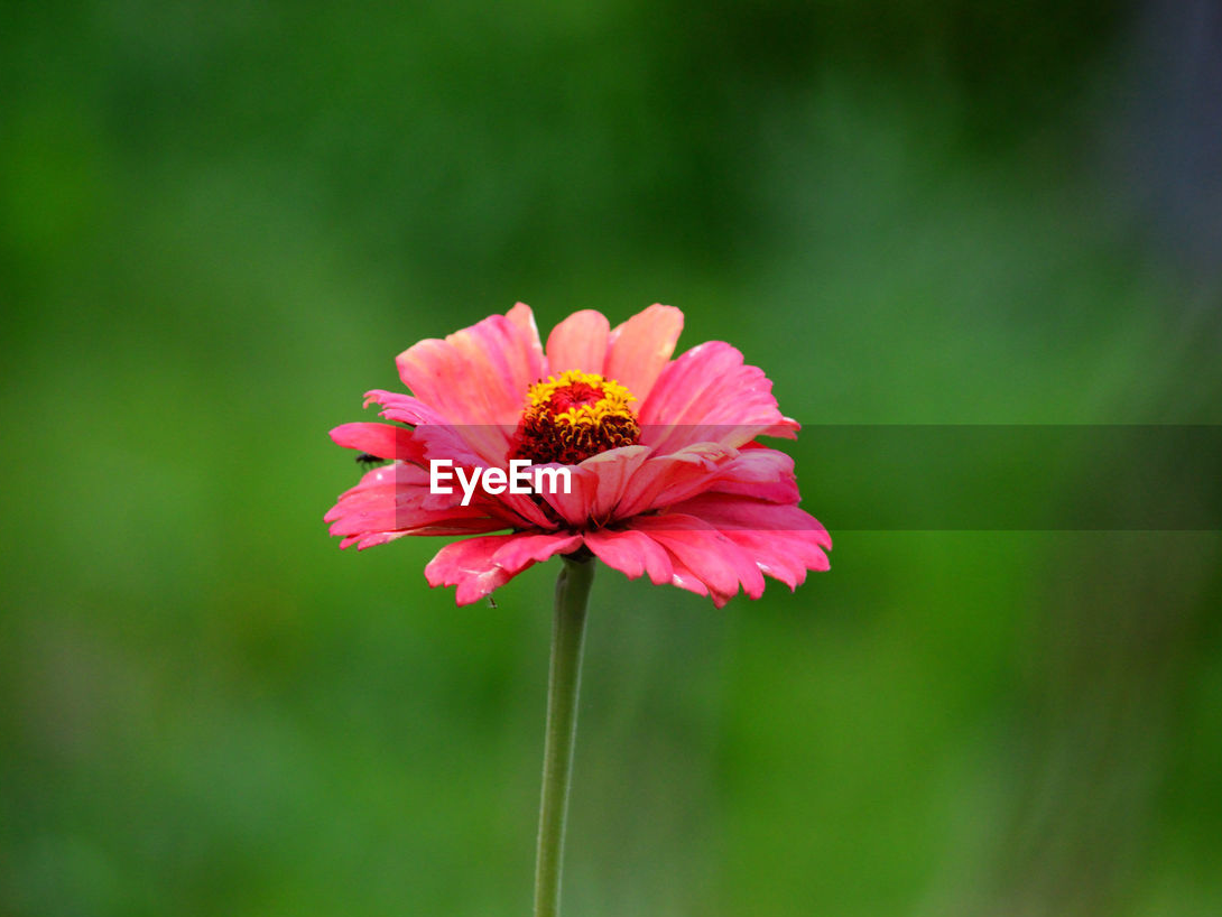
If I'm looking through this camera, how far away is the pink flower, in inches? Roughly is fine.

~8 inches

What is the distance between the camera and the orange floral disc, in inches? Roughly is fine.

~9 inches

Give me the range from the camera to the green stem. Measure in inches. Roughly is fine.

~9 inches

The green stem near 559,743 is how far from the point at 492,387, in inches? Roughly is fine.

~2 inches

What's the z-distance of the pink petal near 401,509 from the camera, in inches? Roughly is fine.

~9 inches

